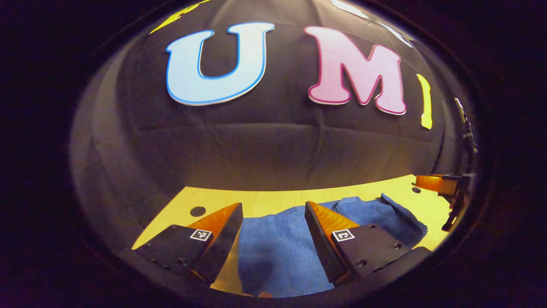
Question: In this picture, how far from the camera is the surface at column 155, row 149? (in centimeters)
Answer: 35.8 centimeters

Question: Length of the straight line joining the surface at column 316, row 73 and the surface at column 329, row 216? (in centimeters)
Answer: 31.6 centimeters

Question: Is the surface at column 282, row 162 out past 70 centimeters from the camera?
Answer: no

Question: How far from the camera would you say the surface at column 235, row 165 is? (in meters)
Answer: 0.413 meters

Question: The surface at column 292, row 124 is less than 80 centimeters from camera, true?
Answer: yes

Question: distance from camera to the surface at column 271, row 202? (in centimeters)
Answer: 43.3 centimeters

